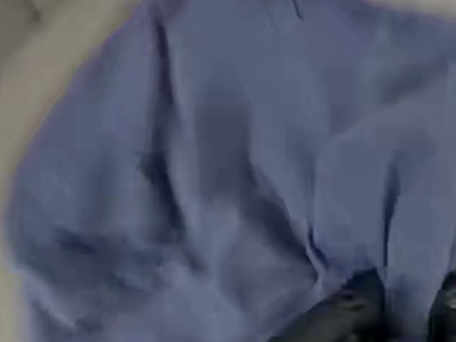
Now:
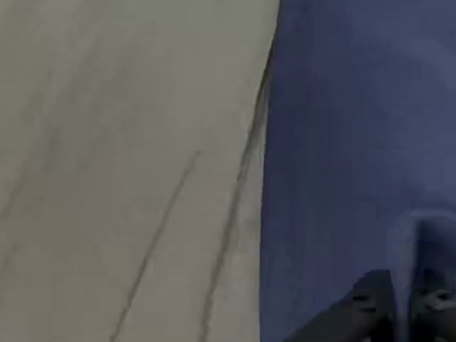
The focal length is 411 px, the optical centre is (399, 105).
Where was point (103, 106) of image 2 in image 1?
out of view
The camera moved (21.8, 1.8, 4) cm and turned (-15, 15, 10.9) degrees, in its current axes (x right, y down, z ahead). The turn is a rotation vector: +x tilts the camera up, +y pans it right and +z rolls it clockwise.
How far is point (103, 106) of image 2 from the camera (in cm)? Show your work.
Same point in image 1: out of view, so can't triangulate
Estimated depth ≈ 18.4 cm
